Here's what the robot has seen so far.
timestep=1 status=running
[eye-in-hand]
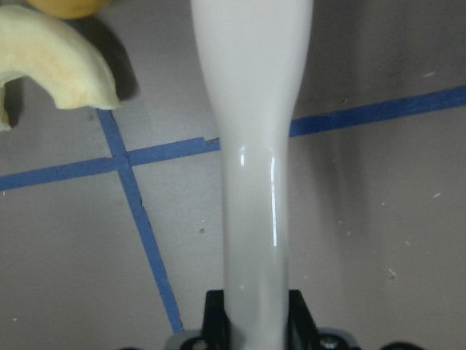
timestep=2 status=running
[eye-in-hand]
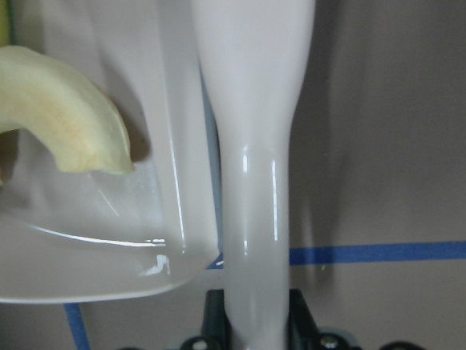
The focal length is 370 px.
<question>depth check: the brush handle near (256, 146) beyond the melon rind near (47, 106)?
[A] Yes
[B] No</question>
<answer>[B] No</answer>
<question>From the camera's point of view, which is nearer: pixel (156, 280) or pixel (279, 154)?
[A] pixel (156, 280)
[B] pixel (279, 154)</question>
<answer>[B] pixel (279, 154)</answer>
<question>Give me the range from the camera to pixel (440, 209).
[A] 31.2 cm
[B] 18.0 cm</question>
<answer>[B] 18.0 cm</answer>
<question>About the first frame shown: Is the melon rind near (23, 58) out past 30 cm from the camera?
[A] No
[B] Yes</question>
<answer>[A] No</answer>
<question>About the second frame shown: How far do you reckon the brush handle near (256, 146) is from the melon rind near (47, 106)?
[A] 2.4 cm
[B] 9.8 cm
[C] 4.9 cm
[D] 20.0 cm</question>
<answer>[B] 9.8 cm</answer>
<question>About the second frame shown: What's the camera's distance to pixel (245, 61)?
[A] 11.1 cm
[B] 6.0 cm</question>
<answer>[A] 11.1 cm</answer>
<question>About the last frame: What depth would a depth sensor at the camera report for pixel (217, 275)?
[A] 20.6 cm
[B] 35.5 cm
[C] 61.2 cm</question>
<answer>[A] 20.6 cm</answer>
